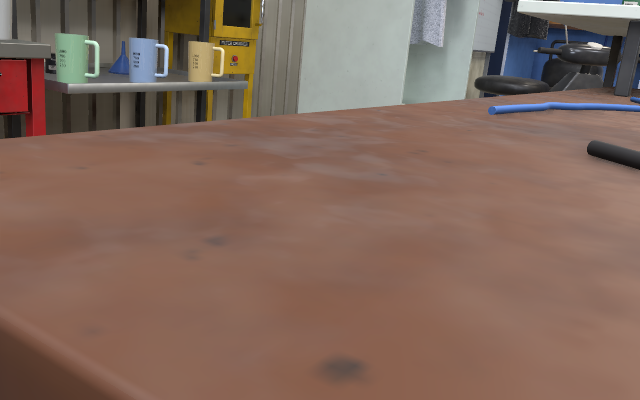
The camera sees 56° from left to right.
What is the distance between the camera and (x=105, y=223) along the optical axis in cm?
17.3

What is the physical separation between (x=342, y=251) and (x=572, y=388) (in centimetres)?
7.3

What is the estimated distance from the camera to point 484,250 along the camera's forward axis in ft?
0.59

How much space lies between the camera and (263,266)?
0.500ft

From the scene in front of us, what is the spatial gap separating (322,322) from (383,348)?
0.01 metres

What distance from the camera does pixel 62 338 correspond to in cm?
11.0

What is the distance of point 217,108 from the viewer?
3.29 m

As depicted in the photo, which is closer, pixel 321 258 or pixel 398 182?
pixel 321 258

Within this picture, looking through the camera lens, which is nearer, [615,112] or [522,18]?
[615,112]

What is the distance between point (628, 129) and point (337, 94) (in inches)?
91.31

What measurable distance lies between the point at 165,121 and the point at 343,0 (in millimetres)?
1011

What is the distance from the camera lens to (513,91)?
121.05 inches

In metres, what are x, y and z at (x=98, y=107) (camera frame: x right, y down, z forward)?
(-0.977, -0.408, 2.679)

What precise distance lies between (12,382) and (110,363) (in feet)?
0.09

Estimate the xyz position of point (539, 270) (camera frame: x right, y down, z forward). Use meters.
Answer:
(0.061, 0.020, 0.168)

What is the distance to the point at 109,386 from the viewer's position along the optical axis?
3.92 inches

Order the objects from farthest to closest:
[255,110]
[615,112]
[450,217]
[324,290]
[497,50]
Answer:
[497,50] > [255,110] > [615,112] > [450,217] > [324,290]

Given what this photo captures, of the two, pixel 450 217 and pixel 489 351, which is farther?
pixel 450 217

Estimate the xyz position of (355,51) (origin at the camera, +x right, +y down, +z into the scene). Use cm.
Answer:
(15.9, -66.6, 272.6)

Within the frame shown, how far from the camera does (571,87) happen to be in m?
3.28

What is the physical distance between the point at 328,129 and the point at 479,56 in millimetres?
3593

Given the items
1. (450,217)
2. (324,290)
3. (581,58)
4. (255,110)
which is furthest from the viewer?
(255,110)

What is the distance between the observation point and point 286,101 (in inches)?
148.90
